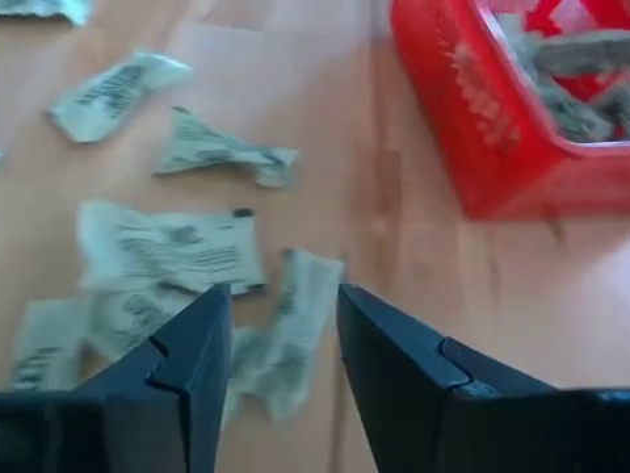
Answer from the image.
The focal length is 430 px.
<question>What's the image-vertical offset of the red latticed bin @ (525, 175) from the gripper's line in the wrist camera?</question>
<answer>up 28 mm</answer>
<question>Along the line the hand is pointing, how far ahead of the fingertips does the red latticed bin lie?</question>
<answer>30 mm</answer>
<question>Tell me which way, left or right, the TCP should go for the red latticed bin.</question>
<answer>right</answer>
